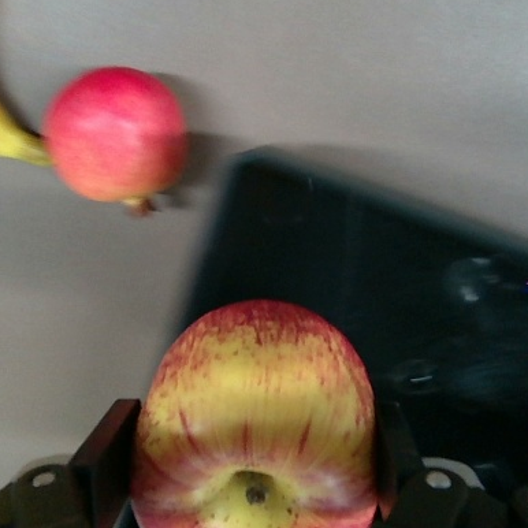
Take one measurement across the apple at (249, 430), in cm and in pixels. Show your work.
Real size ≈ 6.1 cm
Opposite edges: (137, 430), (374, 430)
Size in pixels = 374 − 137 = 237 px
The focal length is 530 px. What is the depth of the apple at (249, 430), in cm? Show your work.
Depth = focal length × real size / size in pixels = 530 × 6.1 / 237 = 13.6 cm
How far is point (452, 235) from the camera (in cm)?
37.2
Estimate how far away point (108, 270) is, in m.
0.38
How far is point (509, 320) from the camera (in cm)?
39.6
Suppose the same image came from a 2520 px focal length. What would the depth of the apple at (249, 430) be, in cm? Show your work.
Depth = focal length × real size / size in pixels = 2520 × 6.1 / 237 = 64.9 cm
